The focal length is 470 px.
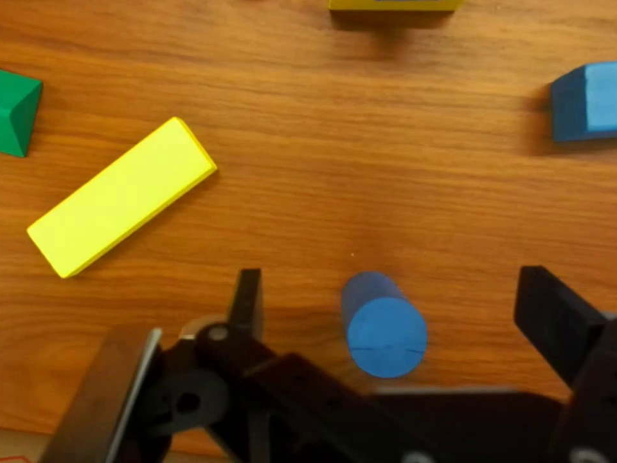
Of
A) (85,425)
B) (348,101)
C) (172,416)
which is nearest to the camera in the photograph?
(85,425)

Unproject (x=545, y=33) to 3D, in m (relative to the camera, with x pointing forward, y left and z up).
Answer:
(0.229, -0.115, 0.096)

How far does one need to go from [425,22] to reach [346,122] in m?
0.06

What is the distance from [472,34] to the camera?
230mm

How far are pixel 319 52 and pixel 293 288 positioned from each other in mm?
120

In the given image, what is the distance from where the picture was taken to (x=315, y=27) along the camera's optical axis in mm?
234

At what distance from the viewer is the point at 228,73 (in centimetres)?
23.8

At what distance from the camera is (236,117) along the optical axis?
239mm

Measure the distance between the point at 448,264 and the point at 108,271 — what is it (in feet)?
0.58

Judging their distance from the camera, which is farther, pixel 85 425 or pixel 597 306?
pixel 597 306

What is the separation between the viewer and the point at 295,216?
0.24m

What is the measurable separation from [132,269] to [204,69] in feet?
0.36

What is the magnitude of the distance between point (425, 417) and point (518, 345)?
17.6 centimetres

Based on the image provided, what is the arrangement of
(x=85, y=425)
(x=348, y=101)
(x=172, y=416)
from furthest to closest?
(x=348, y=101) → (x=172, y=416) → (x=85, y=425)

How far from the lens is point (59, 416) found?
25.6 centimetres

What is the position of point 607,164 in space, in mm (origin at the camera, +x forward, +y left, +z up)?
(231, -147, 33)

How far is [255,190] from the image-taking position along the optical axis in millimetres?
241

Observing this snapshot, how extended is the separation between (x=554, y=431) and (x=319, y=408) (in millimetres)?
42

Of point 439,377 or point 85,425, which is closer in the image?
point 85,425

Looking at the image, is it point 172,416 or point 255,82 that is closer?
point 172,416

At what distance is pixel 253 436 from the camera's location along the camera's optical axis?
0.332ft

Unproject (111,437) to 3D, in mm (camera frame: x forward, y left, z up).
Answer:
(83, 35, -36)

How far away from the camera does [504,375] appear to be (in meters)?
0.24
